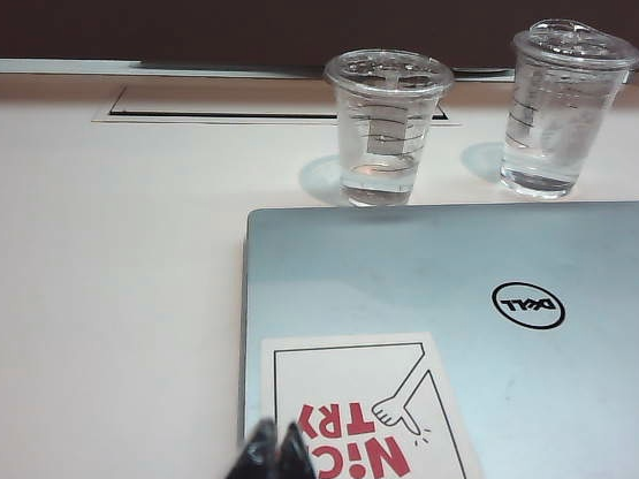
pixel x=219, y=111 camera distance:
58 cm
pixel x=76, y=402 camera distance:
26 cm
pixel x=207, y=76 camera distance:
68 cm
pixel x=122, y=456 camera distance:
24 cm
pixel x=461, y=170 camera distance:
49 cm
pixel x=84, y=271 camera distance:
35 cm
